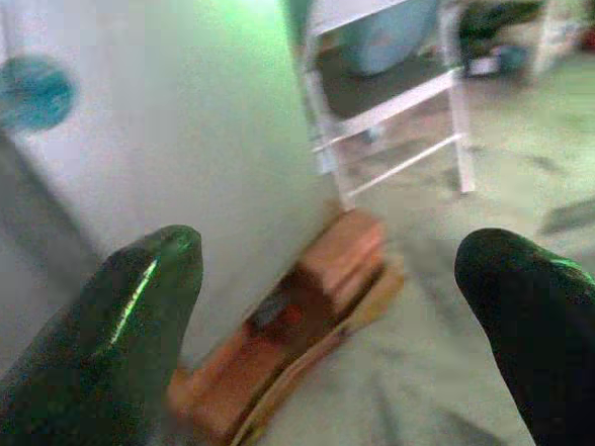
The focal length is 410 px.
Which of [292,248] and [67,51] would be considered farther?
[292,248]

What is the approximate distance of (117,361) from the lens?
0.210 feet

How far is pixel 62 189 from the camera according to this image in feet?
1.514

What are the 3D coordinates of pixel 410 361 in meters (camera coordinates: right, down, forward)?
(0.243, 0.298, 0.876)

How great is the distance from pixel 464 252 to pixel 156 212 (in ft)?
1.688

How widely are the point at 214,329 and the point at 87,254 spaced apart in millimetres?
283

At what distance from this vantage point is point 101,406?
0.062 metres

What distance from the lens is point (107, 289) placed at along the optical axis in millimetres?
71

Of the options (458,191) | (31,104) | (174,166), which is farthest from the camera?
(458,191)

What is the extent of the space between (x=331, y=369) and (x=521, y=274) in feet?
2.887

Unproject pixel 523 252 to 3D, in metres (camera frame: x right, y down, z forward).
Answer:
(0.047, 0.006, 0.083)

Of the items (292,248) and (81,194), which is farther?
(292,248)

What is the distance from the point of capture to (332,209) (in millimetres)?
946

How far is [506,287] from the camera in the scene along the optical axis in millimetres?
81

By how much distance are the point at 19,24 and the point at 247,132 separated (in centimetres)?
32.6

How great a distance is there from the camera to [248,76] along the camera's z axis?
630 millimetres

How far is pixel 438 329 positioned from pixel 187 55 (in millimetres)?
750

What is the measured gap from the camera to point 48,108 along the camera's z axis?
1.400 ft

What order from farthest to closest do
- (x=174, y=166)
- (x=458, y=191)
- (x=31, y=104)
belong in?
(x=458, y=191) → (x=174, y=166) → (x=31, y=104)

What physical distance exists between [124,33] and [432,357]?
2.649 ft

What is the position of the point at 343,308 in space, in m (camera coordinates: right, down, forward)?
(0.105, 0.194, 0.927)

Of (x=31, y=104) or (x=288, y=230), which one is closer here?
(x=31, y=104)

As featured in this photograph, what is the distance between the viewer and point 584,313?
64 mm
